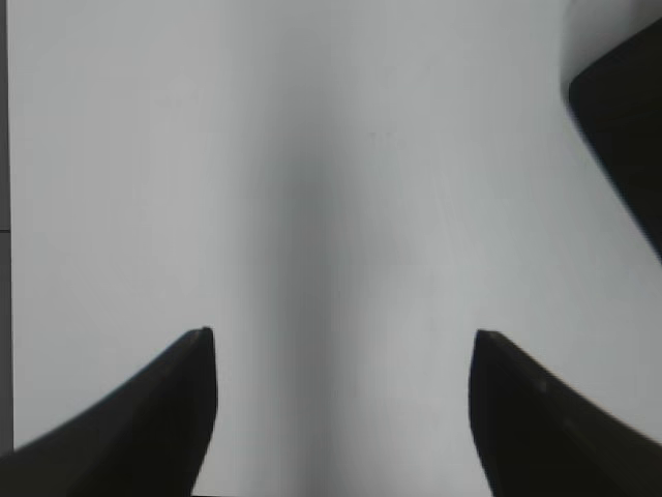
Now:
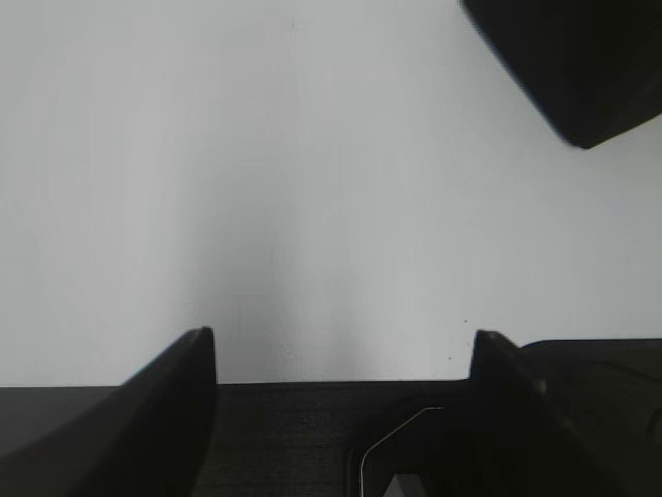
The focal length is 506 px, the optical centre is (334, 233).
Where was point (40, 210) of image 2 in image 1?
[123, 356]
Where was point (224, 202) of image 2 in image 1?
[289, 353]
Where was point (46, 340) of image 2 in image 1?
hidden
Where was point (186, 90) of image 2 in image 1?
[245, 231]
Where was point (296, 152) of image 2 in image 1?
[356, 302]
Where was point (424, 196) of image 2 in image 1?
hidden
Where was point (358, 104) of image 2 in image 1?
[420, 247]
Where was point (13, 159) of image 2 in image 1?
[93, 304]
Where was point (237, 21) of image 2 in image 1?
[291, 149]
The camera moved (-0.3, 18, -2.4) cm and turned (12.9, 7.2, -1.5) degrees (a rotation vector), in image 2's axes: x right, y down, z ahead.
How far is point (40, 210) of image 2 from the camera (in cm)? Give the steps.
Match in image 1: (123, 356)
Lens distortion: small
With the camera's turn undone = (123, 356) rotated by (-12.9, -7.2, 1.5) degrees = (15, 492)
Disparity in y = 492 − 210 = 282 px
Pixels from centre = 492 − 233 = 259 px
Depth = (focal length × move down − pixels from centre × move ahead) ÷ disparity = (506 × 18 − 259 × (-2.4)) ÷ 282 = (9108 − (-621.6)) ÷ 282 = 9729.6 ÷ 282 = 34.5 cm
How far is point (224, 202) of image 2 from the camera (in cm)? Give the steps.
Match in image 1: (289, 353)
Lens distortion: small
With the camera's turn undone = (289, 353) rotated by (-12.9, -7.2, 1.5) degrees = (212, 484)
Disparity in y = 484 − 202 = 282 px
Pixels from centre = 484 − 233 = 251 px
Depth = (focal length × move down − pixels from centre × move ahead) ÷ disparity = (506 × 18 − 251 × (-2.4)) ÷ 282 = (9108 − (-602.4)) ÷ 282 = 9710.4 ÷ 282 = 34.4 cm
